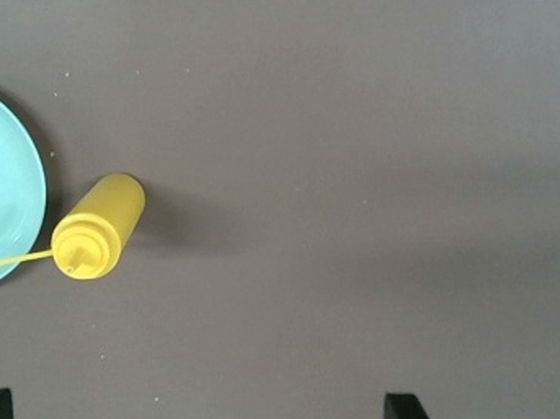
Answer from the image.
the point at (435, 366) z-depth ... 24.5 inches
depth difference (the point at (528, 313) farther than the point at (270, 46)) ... 3.2 inches
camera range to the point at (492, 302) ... 23.9 inches
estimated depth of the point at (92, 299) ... 23.0 inches
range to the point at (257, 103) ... 21.4 inches
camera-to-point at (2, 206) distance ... 21.6 inches
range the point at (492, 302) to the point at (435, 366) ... 3.2 inches
